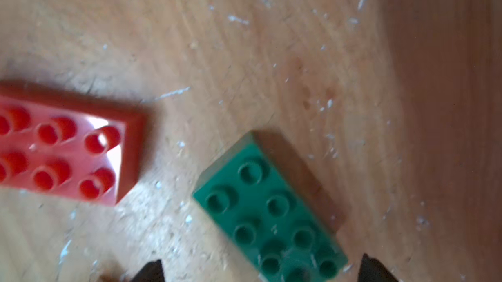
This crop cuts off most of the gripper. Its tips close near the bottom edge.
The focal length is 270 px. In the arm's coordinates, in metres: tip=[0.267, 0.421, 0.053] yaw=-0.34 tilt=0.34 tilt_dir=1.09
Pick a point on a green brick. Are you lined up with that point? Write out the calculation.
Green brick: at (268, 218)
Spot straight below the gripper: (262, 253)
Error right in the picture: about 0.003 m
Error up in the picture: about 0.013 m
Picture right, in the arm's axes = (cos(yaw), sin(yaw)) = (cos(-0.34), sin(-0.34)) = (0.943, -0.333)
Picture up, in the arm's axes = (-sin(yaw), cos(yaw)) = (0.333, 0.943)
Move = error right * picture right + error up * picture up = 0.003 * (0.943, -0.333) + 0.013 * (0.333, 0.943) = (0.007, 0.011) m
Goal = tip + move = (0.267, 0.421) + (0.007, 0.011) = (0.274, 0.432) m
Length of the move = sqrt(0.007^2 + 0.011^2) = 0.013 m
Lined up (within 0.02 m)? 0.013 < 0.02, so yes
